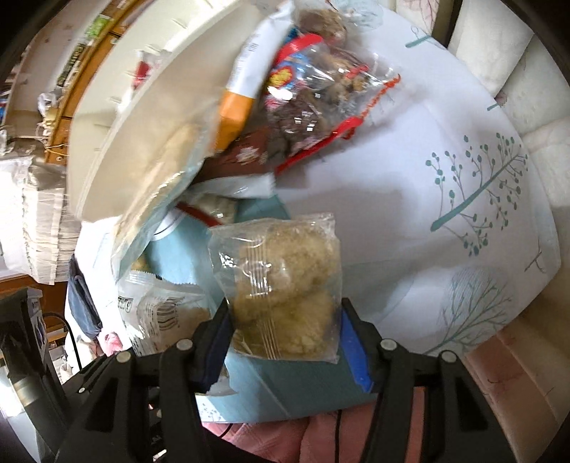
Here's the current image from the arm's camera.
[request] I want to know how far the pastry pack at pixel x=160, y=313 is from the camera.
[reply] About 10.6 centimetres from the camera.
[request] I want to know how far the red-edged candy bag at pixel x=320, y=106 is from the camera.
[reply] About 11.1 centimetres from the camera.
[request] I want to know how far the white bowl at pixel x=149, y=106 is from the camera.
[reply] About 12.6 centimetres from the camera.
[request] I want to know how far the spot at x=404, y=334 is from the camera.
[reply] About 14.4 centimetres from the camera.
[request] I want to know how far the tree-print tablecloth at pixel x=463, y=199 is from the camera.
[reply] About 11.7 centimetres from the camera.
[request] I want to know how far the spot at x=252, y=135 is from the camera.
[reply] About 13.5 centimetres from the camera.
